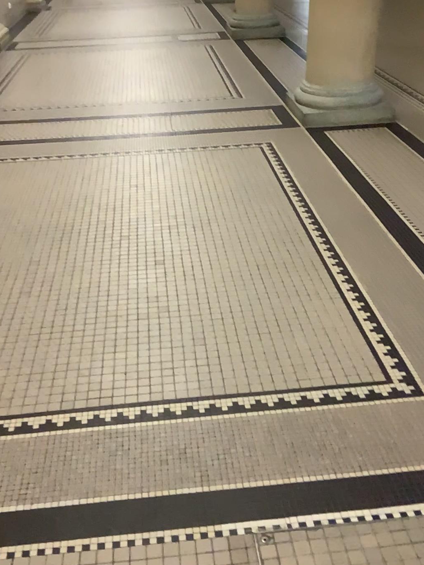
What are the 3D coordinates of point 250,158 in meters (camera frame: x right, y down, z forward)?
(0.26, -0.84, 4.44)

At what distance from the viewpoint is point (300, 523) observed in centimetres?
184

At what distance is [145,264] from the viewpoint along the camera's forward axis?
3190 mm

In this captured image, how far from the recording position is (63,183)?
13.7ft

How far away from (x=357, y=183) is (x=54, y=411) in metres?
2.46

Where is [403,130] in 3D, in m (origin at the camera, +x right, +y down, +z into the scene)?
(1.43, -1.13, 4.90)

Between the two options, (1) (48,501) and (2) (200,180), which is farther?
(2) (200,180)

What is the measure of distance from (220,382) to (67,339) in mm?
676

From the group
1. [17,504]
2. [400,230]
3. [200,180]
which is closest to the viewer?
[17,504]

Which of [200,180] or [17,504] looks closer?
[17,504]

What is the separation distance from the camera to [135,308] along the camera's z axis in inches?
112

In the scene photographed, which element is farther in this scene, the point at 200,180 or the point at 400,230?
the point at 200,180

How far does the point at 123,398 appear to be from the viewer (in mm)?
2330

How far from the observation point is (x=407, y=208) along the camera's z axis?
364cm

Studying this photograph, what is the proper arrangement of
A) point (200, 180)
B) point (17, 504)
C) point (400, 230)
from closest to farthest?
point (17, 504), point (400, 230), point (200, 180)

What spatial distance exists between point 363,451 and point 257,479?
1.14 feet

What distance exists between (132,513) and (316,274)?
152 centimetres

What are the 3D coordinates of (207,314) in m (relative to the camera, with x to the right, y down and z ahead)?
(-0.02, 0.13, 2.79)

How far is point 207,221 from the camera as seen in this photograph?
3599 millimetres

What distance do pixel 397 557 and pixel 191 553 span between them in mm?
530

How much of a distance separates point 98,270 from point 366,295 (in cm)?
125

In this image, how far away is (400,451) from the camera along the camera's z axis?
206cm

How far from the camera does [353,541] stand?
1.78 m
